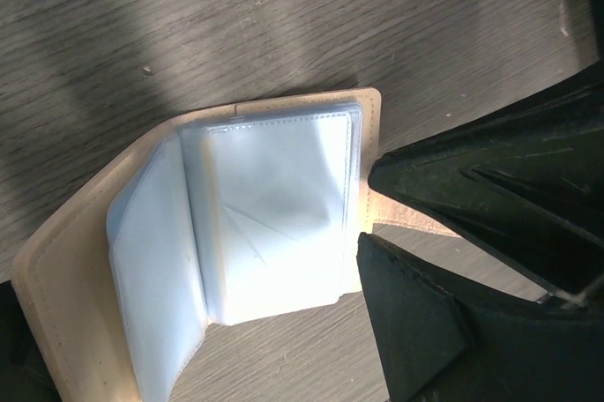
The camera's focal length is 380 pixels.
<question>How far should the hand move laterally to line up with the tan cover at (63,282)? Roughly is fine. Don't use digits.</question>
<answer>forty-two millimetres to the left</answer>
